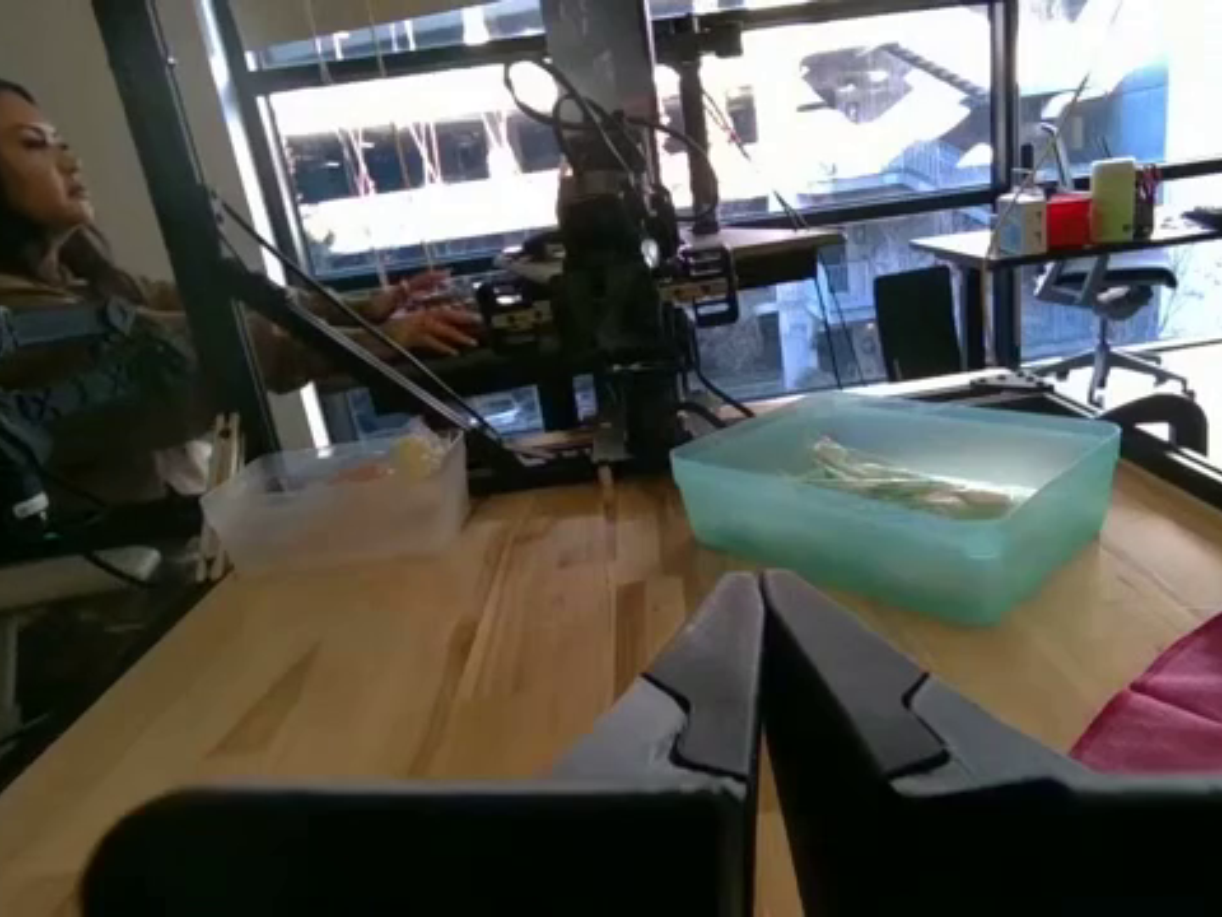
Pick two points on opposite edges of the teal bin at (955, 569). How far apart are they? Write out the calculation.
Real size ≈ 27.6 cm
Edge pixels: (677, 484), (1098, 529)
Apparent size = √((1098 − 677)² + (529 − 484)²) = 423 px
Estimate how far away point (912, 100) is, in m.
3.479
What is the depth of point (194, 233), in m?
0.668
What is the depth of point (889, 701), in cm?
6.9
